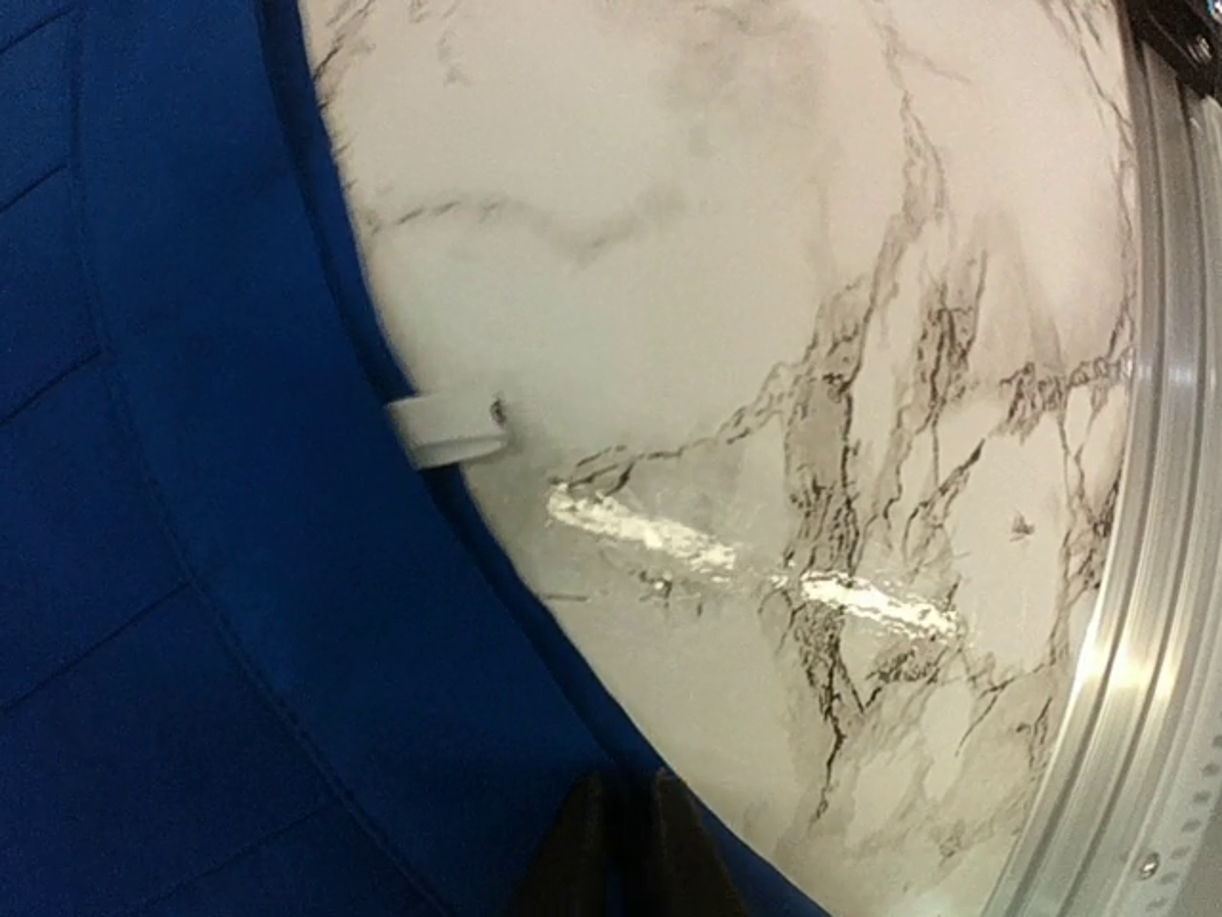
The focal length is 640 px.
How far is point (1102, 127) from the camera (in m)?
0.138
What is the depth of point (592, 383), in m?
0.106
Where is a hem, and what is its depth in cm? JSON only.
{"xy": [558, 703], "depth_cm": 10.0}
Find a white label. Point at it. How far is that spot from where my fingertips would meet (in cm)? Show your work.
Where the fingertips would meet: pixel (629, 806), depth ~ 9.3 cm
White label: pixel (447, 425), depth ~ 10.0 cm
Ahead = object depth - fingertip depth = 10.0 - 9.3 = 0.7 cm
Right of the fingertips ~ -2.9 cm
Down from the fingertips ~ -6.0 cm
Distance = sqrt(ahead**2 + right**2 + down**2) = sqrt(0.7**2 + (-2.9)**2 + (-6.0)**2) = 6.7 cm
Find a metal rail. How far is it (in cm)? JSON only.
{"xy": [1165, 574], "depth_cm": 13.6}
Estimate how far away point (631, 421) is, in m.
0.107
